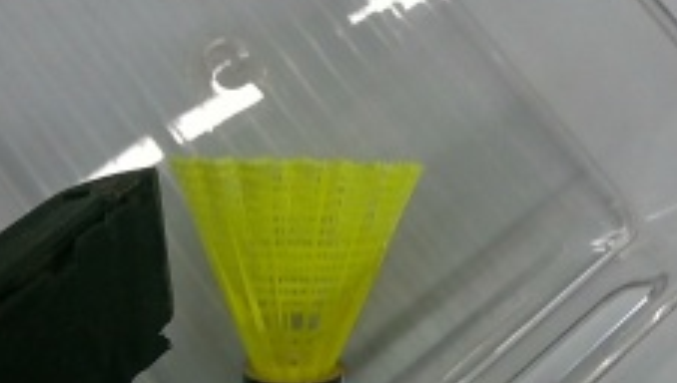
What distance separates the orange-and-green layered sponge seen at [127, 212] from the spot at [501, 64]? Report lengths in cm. Not in this picture.
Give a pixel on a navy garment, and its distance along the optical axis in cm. Not visible.
